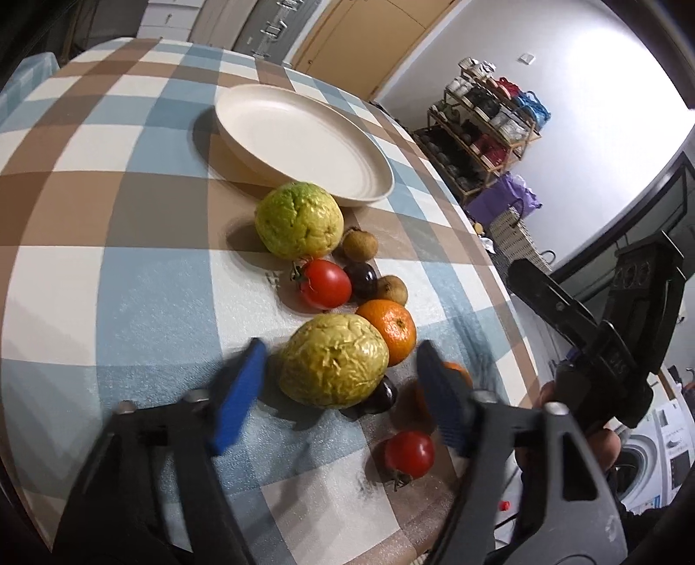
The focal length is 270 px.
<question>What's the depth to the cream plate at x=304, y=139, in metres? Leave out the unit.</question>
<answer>0.261</answer>
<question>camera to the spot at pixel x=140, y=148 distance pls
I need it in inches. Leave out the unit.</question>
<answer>5.6</answer>
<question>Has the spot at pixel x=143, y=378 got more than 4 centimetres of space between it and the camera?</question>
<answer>Yes</answer>
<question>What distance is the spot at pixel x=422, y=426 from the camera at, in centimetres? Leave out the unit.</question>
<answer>15.4</answer>
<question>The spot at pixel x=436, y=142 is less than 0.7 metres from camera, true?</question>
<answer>No</answer>
